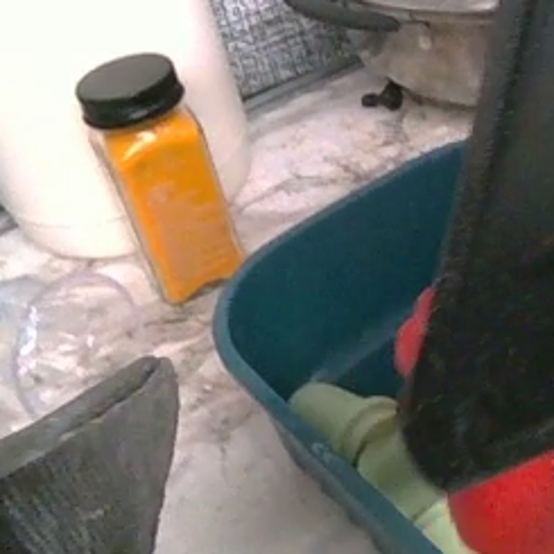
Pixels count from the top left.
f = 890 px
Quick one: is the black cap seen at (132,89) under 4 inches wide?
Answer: Yes
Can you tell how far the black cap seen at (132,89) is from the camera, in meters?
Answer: It's about 0.358 meters away.
